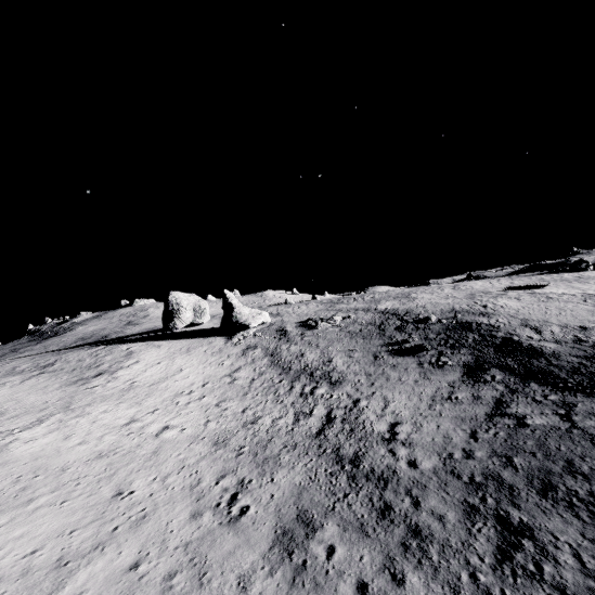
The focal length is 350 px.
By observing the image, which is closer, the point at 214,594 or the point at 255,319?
the point at 214,594

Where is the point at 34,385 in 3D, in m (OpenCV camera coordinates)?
(-24.90, 8.41, 31.70)

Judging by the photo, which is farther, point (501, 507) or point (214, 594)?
point (501, 507)

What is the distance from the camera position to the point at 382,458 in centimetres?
1710

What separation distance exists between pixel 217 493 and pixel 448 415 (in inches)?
540

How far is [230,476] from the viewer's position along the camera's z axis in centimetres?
1702

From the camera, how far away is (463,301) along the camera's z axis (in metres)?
45.4

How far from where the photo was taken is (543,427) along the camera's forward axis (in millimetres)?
16967

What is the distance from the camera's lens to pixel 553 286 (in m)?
53.1

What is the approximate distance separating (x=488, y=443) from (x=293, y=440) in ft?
33.9

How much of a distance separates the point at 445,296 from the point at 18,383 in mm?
53536

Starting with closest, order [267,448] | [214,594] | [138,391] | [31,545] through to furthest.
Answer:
[214,594], [31,545], [267,448], [138,391]

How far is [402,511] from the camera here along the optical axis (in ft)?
42.0

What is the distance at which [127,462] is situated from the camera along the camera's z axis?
18954 millimetres

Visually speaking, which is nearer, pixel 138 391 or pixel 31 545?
pixel 31 545

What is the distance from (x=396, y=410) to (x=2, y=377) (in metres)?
38.8

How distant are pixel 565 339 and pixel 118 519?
32.8m

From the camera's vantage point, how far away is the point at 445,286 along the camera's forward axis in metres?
64.6

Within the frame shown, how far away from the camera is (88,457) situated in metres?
19.4

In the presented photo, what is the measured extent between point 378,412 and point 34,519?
61.4 feet

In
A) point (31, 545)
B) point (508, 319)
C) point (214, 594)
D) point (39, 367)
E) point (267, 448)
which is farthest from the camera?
point (39, 367)

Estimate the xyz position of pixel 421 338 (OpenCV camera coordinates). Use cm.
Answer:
(1252, 435, 3558)

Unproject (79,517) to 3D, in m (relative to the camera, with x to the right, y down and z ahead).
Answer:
(-9.18, 9.31, 13.98)
